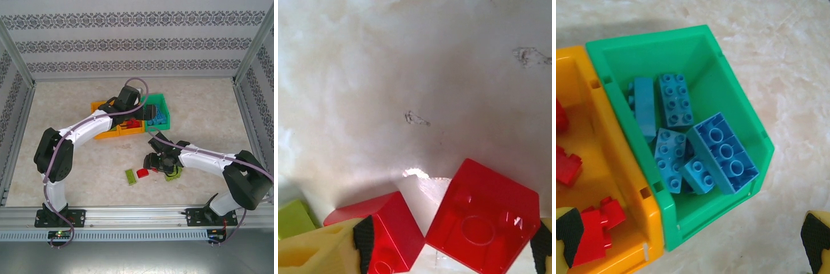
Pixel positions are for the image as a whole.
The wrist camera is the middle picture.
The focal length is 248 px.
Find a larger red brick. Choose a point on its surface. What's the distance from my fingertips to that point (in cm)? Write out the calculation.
Where the fingertips would meet: at (451, 230), depth ≈ 9.3 cm
Larger red brick: at (484, 235), depth ≈ 8.8 cm
Ahead = object depth - fingertip depth = 8.8 - 9.3 = -0.5 cm
Right of the fingertips ≈ 1.2 cm
Down from the fingertips ≈ 0.0 cm
Straight-line distance = sqrt(ahead^2 + right^2 + down^2) = sqrt((-0.5)^2 + 1.2^2 + 0.0^2) = 1.3 cm
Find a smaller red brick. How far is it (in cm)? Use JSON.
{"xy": [393, 229], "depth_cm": 11.0}
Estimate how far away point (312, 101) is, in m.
0.121
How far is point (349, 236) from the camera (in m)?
0.076
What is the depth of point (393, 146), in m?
0.114
